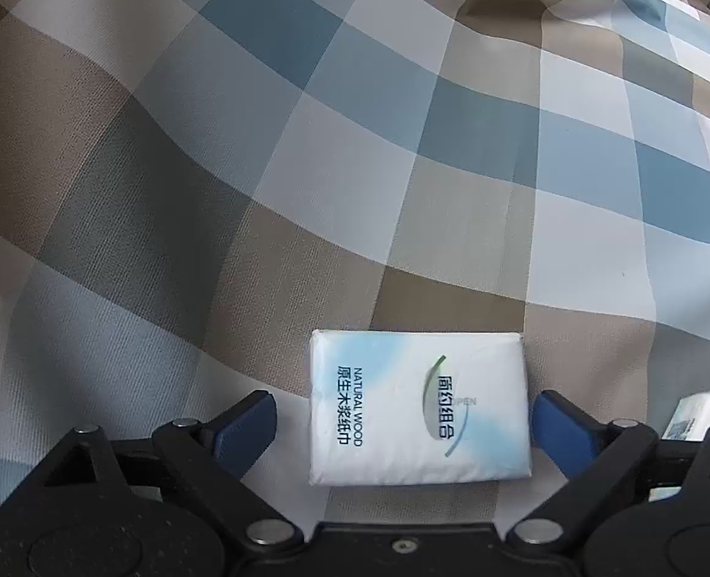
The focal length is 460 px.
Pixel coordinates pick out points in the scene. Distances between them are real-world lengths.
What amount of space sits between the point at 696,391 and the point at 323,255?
17.5 cm

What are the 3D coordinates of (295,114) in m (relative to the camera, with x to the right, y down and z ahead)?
(-0.026, -0.073, 0.182)

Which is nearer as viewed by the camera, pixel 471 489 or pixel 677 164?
pixel 471 489

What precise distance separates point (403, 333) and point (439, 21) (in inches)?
8.29

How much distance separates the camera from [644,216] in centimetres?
19.6

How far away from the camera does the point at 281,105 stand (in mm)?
179

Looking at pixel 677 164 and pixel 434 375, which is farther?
pixel 677 164

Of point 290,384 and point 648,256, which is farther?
point 648,256

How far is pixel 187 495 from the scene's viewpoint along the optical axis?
7.5cm

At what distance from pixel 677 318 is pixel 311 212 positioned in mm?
170

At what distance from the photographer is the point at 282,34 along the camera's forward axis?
0.19 meters

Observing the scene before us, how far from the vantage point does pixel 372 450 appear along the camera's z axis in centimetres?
12.4

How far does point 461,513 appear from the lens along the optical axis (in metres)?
0.15

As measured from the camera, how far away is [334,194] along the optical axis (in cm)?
18.4

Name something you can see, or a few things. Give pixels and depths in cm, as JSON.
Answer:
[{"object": "checked bedspread", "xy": [340, 137], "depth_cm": 19.2}]

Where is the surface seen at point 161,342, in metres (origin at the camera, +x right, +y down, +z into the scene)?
(-0.054, 0.015, 0.119)

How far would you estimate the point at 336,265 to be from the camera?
0.18 meters

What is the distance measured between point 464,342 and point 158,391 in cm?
9.5
